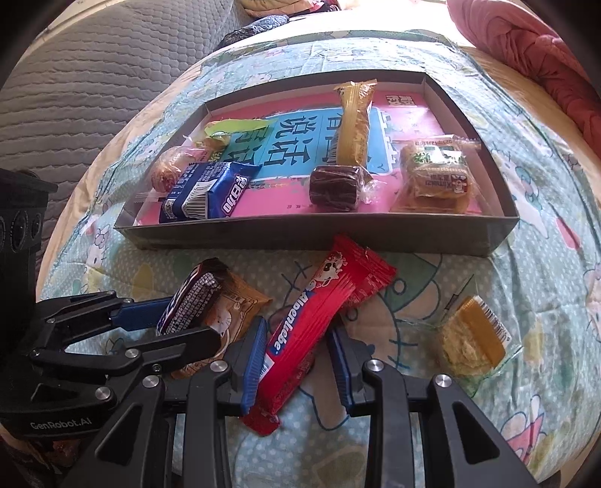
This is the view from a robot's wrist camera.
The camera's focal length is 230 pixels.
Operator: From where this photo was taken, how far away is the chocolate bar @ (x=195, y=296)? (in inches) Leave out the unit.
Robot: 4.6
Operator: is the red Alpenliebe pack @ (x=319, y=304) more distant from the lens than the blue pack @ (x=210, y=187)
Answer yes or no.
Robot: no
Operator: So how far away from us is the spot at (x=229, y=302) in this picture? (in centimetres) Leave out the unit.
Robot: 12.4
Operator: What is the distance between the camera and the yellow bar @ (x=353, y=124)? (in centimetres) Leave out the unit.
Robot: 13.5
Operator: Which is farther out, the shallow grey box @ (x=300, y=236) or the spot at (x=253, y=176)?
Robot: spot at (x=253, y=176)
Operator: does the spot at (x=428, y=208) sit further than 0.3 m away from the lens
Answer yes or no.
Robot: no
